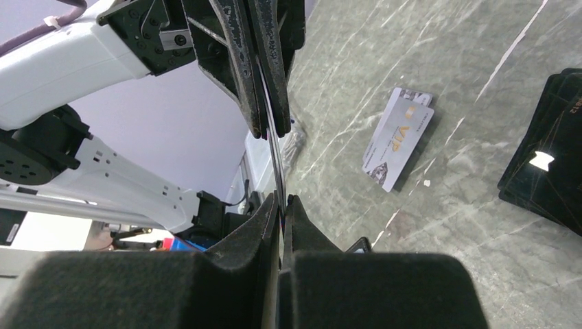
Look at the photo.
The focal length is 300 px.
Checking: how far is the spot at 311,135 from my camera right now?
48.6 cm or so.
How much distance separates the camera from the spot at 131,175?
Looks like 42.3 cm.
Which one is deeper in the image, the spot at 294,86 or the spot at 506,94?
My answer is the spot at 294,86.
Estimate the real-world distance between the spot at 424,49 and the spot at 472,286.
That's roughly 32.0 cm.
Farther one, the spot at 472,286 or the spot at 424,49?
the spot at 424,49
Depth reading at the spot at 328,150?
Around 42.7 cm.
